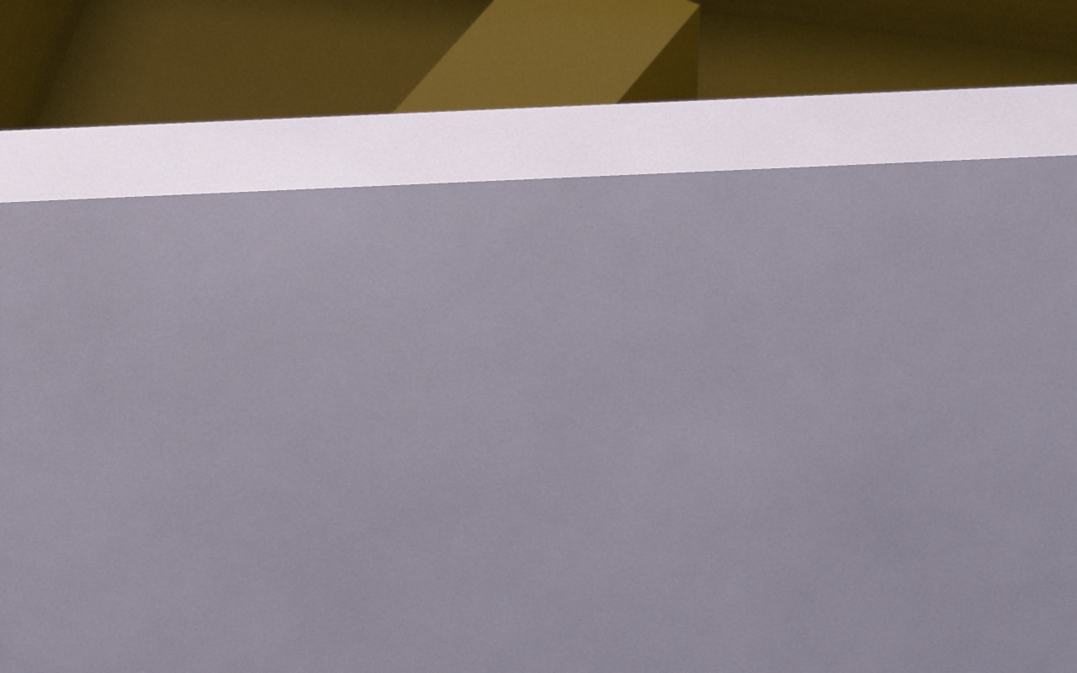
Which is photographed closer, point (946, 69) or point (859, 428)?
point (859, 428)

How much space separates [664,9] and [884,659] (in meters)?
0.732

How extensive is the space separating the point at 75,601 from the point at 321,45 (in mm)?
831

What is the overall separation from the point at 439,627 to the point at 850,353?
0.338 feet

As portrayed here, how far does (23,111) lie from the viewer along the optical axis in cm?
171.5

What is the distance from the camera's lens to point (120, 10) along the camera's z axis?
1.784 metres

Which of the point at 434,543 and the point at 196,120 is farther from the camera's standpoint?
the point at 196,120

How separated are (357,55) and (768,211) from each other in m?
0.876

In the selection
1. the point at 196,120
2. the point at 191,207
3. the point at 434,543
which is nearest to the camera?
the point at 191,207

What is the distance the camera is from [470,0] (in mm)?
1788

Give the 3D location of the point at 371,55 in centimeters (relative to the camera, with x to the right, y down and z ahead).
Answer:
(-6.0, -10.0, 176.5)

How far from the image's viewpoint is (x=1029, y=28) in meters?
1.759

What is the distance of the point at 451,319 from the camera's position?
910mm

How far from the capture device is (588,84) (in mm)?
1659

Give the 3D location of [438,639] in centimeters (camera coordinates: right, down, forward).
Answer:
(-1.9, 5.9, 96.7)

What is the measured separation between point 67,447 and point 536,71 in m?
0.752

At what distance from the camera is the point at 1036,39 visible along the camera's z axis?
69.38 inches

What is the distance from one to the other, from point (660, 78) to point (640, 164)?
79.1cm

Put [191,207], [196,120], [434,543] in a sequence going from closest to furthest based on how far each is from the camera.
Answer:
[191,207]
[434,543]
[196,120]

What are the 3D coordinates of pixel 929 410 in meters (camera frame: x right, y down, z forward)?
(0.074, 0.014, 0.934)

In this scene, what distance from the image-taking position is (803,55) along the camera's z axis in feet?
5.788

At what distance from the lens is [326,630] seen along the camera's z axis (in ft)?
3.159
